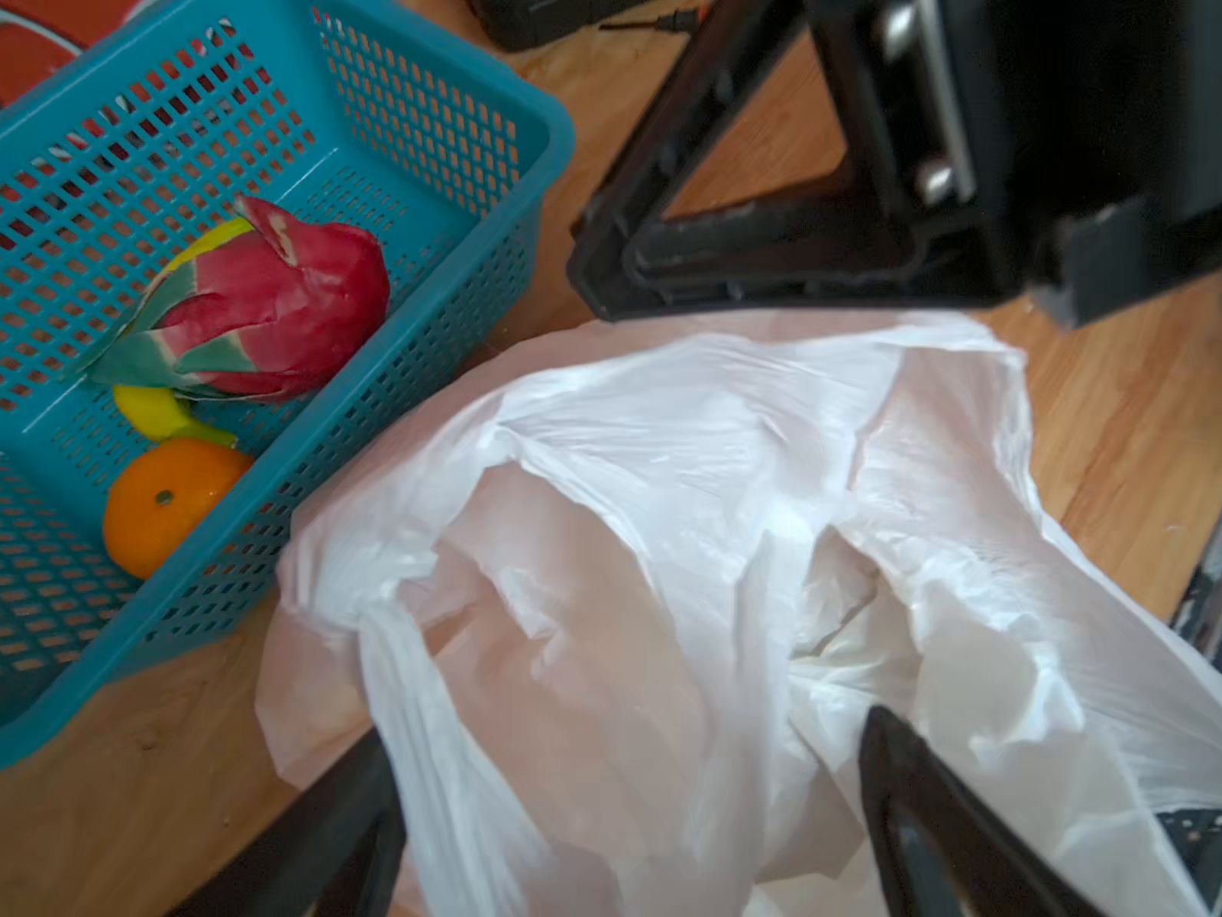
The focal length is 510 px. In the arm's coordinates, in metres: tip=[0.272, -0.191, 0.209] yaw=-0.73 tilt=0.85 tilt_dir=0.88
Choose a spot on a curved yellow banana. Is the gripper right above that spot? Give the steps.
Curved yellow banana: at (159, 415)
Going straight down, the gripper lands at: (645, 688)
Offset right in the picture: about -0.278 m
Offset up in the picture: about 0.137 m
Picture right, in the arm's axes = (cos(yaw), sin(yaw)) = (cos(-0.73), sin(-0.73)) = (0.745, -0.667)
Picture up, in the arm's axes = (-sin(yaw), cos(yaw)) = (0.667, 0.745)
Move = offset right * picture right + offset up * picture up = -0.278 * (0.745, -0.667) + 0.137 * (0.667, 0.745) = (-0.116, 0.287) m
Goal = tip + move = (0.272, -0.191) + (-0.116, 0.287) = (0.156, 0.096) m
Length of the move = sqrt((-0.116)^2 + 0.287^2) = 0.310 m
Lined up (within 0.02 m)? 0.310 >= 0.02, so no
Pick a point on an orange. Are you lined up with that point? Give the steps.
Orange: at (184, 475)
Going straight down, the gripper lands at: (645, 688)
Offset right in the picture: about -0.231 m
Offset up in the picture: about 0.095 m
Picture right, in the arm's axes = (cos(yaw), sin(yaw)) = (cos(-0.73), sin(-0.73)) = (0.745, -0.667)
Picture up, in the arm's axes = (-sin(yaw), cos(yaw)) = (0.667, 0.745)
Move = offset right * picture right + offset up * picture up = -0.231 * (0.745, -0.667) + 0.095 * (0.667, 0.745) = (-0.109, 0.225) m
Goal = tip + move = (0.272, -0.191) + (-0.109, 0.225) = (0.163, 0.034) m
Length of the move = sqrt((-0.109)^2 + 0.225^2) = 0.250 m
Lined up (within 0.02 m)? 0.250 >= 0.02, so no
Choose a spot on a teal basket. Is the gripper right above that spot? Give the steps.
Teal basket: at (331, 109)
Going straight down, the gripper lands at: (645, 688)
Offset right in the picture: about -0.222 m
Offset up in the picture: about 0.359 m
Picture right, in the arm's axes = (cos(yaw), sin(yaw)) = (cos(-0.73), sin(-0.73)) = (0.745, -0.667)
Picture up, in the arm's axes = (-sin(yaw), cos(yaw)) = (0.667, 0.745)
Move = offset right * picture right + offset up * picture up = -0.222 * (0.745, -0.667) + 0.359 * (0.667, 0.745) = (0.074, 0.416) m
Goal = tip + move = (0.272, -0.191) + (0.074, 0.416) = (0.346, 0.225) m
Length of the move = sqrt(0.074^2 + 0.416^2) = 0.423 m
Lined up (within 0.02 m)? 0.423 >= 0.02, so no
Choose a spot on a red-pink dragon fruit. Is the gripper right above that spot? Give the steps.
Red-pink dragon fruit: at (255, 316)
Going straight down, the gripper lands at: (645, 688)
Offset right in the picture: about -0.193 m
Offset up in the picture: about 0.163 m
Picture right, in the arm's axes = (cos(yaw), sin(yaw)) = (cos(-0.73), sin(-0.73)) = (0.745, -0.667)
Picture up, in the arm's axes = (-sin(yaw), cos(yaw)) = (0.667, 0.745)
Move = offset right * picture right + offset up * picture up = -0.193 * (0.745, -0.667) + 0.163 * (0.667, 0.745) = (-0.035, 0.250) m
Goal = tip + move = (0.272, -0.191) + (-0.035, 0.250) = (0.237, 0.059) m
Length of the move = sqrt((-0.035)^2 + 0.250^2) = 0.252 m
Lined up (within 0.02 m)? 0.252 >= 0.02, so no
